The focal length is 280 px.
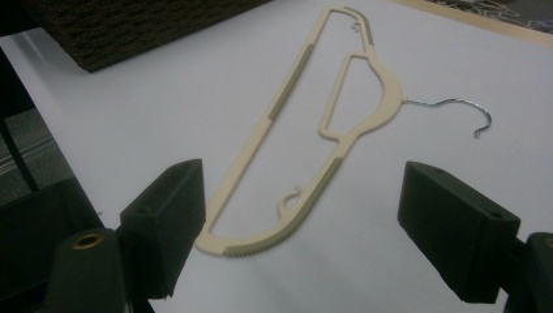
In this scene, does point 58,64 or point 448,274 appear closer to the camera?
point 448,274

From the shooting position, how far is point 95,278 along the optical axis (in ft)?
0.172

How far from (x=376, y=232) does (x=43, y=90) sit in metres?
0.385

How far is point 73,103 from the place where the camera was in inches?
12.12

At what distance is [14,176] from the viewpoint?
99.9cm

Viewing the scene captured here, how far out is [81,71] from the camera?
34.9cm

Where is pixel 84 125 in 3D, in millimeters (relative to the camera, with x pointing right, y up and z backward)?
(-194, 31, -284)

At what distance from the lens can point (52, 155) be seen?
1155 millimetres

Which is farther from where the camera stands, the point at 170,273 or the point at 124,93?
the point at 124,93

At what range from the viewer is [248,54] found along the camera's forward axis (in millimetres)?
363

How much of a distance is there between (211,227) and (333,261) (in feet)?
0.290

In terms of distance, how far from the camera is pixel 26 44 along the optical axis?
39.8 centimetres

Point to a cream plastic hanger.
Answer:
(384, 88)

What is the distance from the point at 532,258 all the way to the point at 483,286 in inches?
0.64

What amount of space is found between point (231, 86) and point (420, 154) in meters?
0.205

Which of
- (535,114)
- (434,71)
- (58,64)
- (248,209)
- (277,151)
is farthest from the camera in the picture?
(58,64)

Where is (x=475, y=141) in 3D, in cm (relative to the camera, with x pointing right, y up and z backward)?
(17.9, 1.3, -25.2)

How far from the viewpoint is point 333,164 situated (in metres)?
0.239
